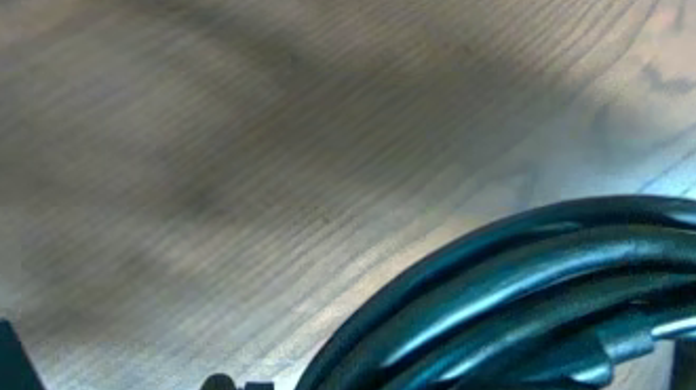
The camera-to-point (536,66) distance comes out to 40 centimeters.
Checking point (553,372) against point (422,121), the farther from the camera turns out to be point (422,121).
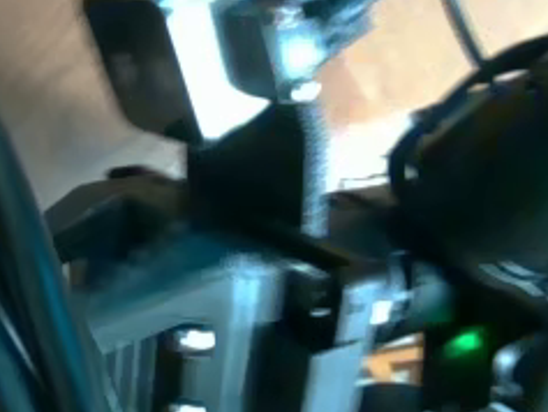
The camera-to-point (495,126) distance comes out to 22 centimeters.
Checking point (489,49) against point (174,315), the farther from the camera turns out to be point (489,49).
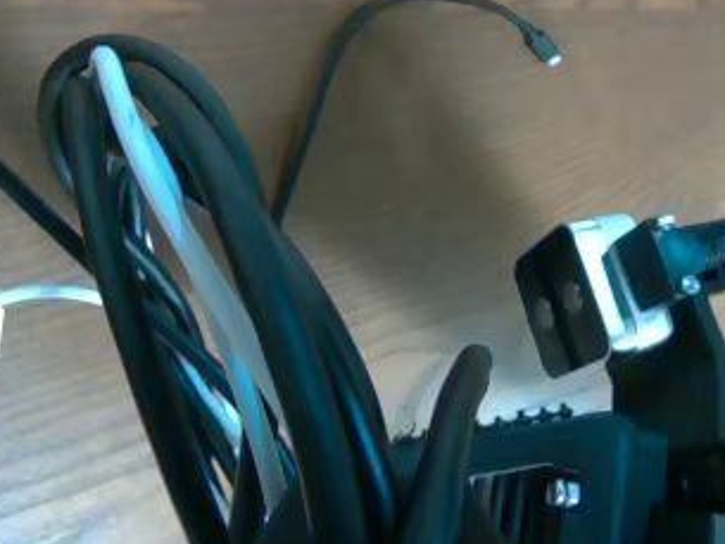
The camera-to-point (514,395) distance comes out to 46 centimeters.
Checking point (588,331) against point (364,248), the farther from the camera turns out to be point (364,248).
